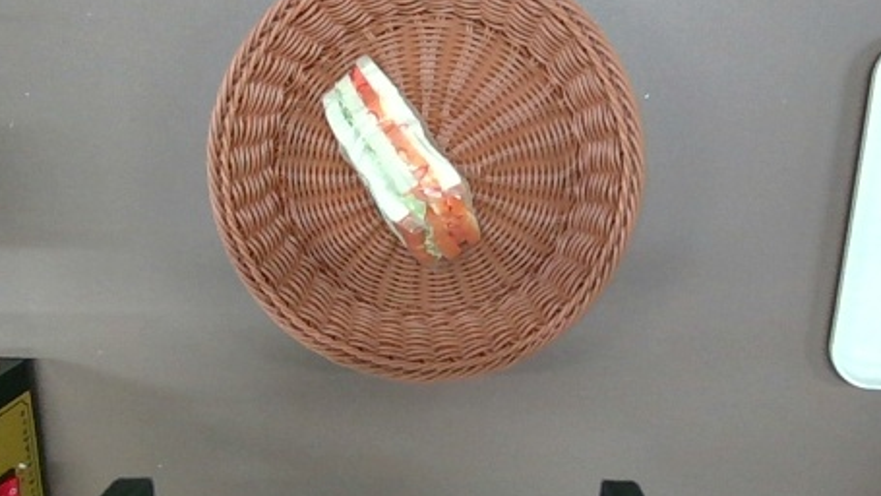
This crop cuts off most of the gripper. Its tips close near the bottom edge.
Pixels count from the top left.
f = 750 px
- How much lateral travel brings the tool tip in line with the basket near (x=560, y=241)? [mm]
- Right: 103 millimeters.
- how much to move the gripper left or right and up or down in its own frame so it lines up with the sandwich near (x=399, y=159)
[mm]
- Left: 10 millimeters, up: 58 millimeters.
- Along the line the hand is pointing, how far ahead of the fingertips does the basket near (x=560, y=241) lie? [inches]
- 15.2 inches.
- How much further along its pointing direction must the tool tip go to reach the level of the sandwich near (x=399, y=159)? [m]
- 0.300 meters.
